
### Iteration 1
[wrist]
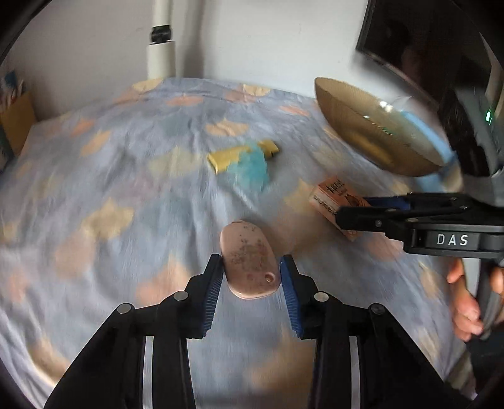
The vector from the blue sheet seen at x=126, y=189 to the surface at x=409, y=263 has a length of 294 mm.
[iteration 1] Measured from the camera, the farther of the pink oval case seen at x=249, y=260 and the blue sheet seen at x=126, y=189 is the blue sheet.

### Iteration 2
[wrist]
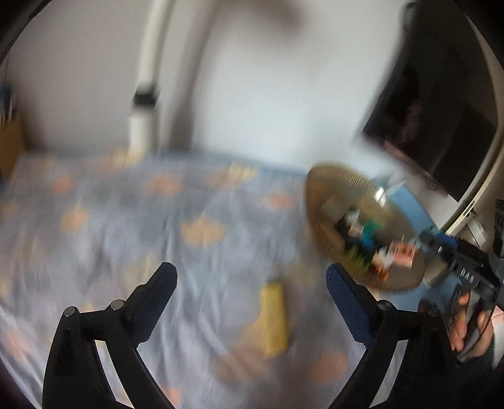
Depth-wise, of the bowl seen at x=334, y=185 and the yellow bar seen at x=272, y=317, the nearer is the yellow bar.
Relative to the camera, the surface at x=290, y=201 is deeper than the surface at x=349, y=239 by 52 mm.
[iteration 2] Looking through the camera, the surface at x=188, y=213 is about 242 mm away.
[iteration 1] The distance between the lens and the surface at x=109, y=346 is 43 mm.

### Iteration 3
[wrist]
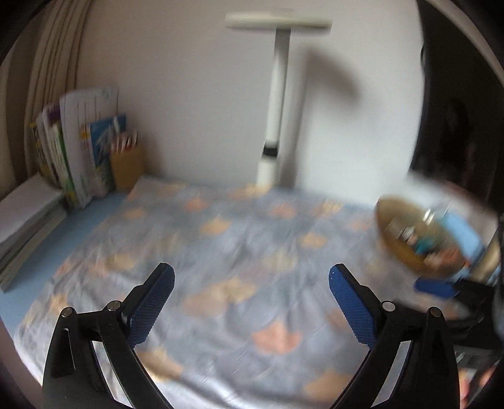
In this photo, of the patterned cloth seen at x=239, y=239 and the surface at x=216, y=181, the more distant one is the surface at x=216, y=181.
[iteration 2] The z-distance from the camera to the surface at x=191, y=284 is 184 mm.
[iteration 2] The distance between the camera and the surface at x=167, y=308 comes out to 158 mm.
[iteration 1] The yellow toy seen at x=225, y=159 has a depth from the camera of 180 mm.
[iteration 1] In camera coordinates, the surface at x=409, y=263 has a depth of 146 mm.
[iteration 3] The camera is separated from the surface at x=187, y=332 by 183 mm.
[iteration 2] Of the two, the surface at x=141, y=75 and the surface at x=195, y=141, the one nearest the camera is the surface at x=141, y=75.
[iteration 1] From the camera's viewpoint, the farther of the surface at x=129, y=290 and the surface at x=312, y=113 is the surface at x=312, y=113.
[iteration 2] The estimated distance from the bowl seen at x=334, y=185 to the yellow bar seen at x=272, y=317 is 272 mm.
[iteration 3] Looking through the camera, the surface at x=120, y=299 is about 199 mm away.
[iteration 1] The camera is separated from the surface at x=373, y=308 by 60 mm.
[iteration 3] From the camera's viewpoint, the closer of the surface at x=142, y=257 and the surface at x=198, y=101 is the surface at x=142, y=257.
